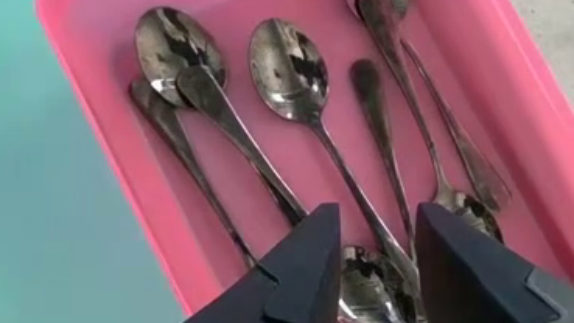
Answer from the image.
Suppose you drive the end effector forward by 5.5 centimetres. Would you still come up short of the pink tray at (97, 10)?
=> Yes.
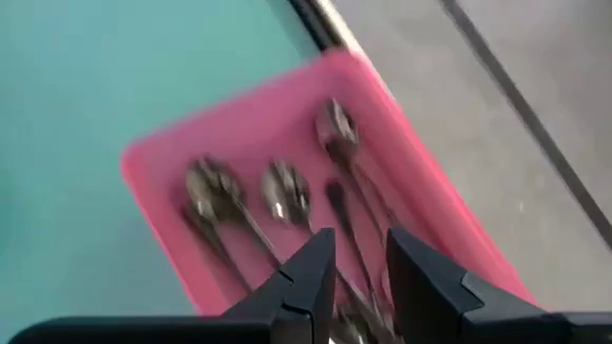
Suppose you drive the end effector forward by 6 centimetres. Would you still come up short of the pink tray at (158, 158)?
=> Yes.
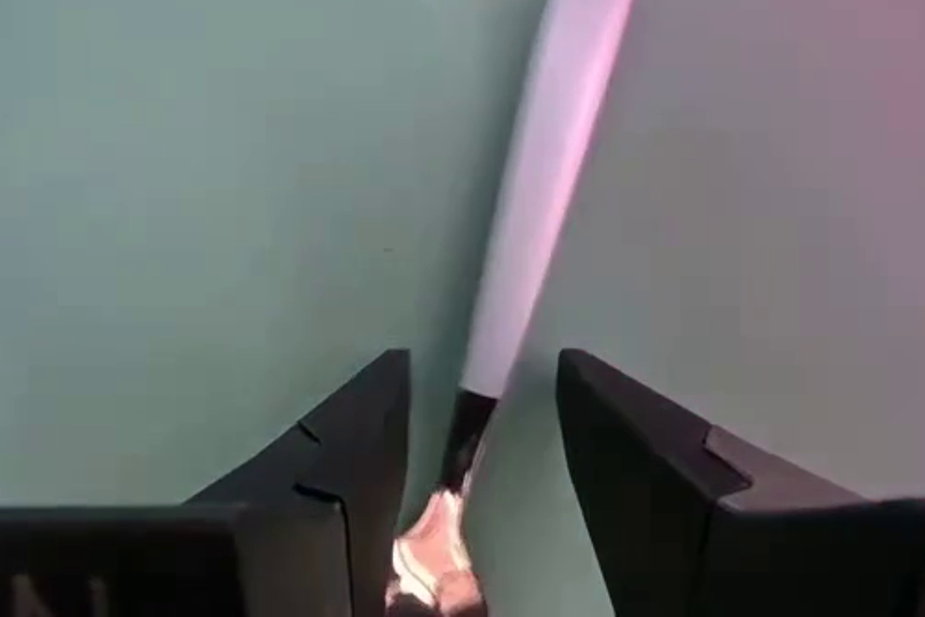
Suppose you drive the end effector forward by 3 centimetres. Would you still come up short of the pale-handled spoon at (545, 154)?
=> No.
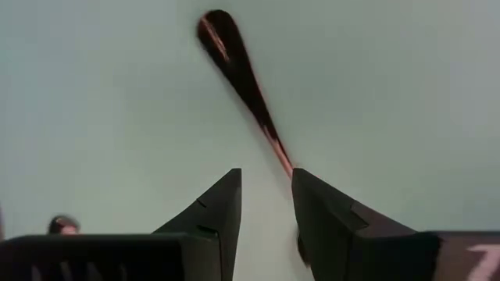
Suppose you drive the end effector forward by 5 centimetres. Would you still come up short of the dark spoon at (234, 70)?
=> No.
